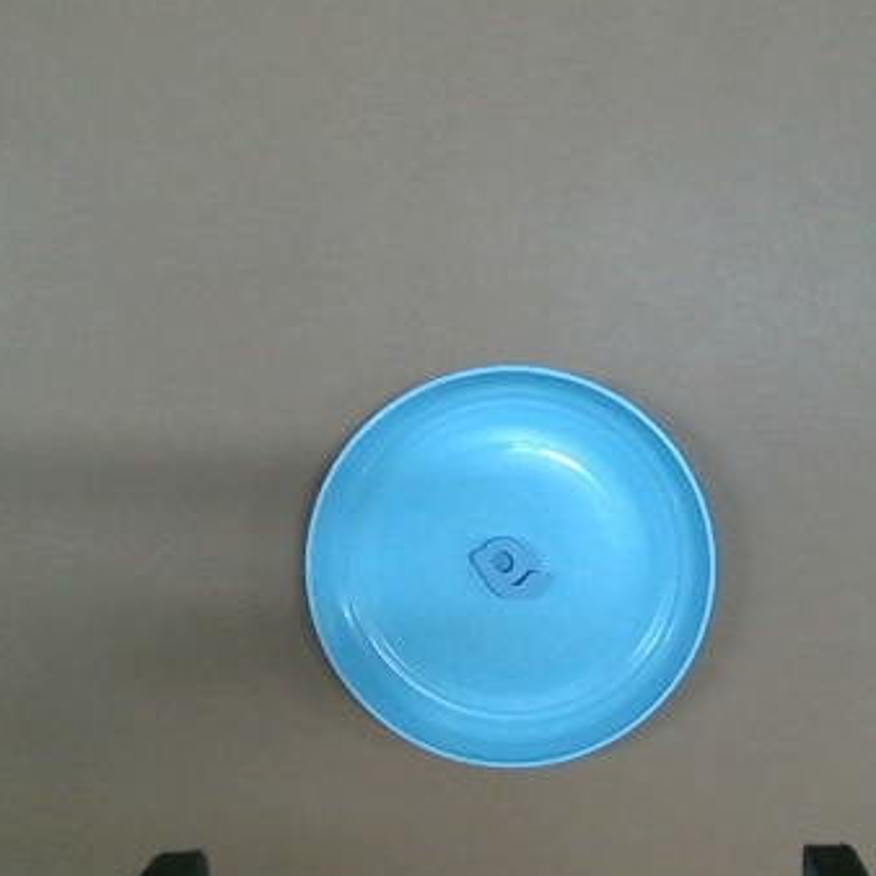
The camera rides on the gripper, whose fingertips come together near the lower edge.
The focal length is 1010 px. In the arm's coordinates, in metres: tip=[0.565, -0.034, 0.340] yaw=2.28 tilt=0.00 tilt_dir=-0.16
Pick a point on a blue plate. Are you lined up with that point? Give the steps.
Blue plate: pixel (509, 545)
Going straight down, the gripper lands at: (548, 537)
Error right in the image ≈ -0.019 m
Error up in the image ≈ -0.004 m
Image right, in the arm's axes = (cos(yaw), sin(yaw)) = (cos(2.28), sin(2.28)) = (-0.651, 0.759)
Image up, in the arm's axes = (-sin(yaw), cos(yaw)) = (-0.759, -0.651)
Move = error right · image right + error up · image up = -0.019 · (-0.651, 0.759) + (-0.004) · (-0.759, -0.651) = (0.015, -0.012) m
Target = tip + move = (0.565, -0.034) + (0.015, -0.012) = (0.580, -0.046) m
Distance to move = √(0.015² + (-0.012)²) = 0.019 m
Lined up (within 0.02 m)? 0.019 < 0.02, so yes
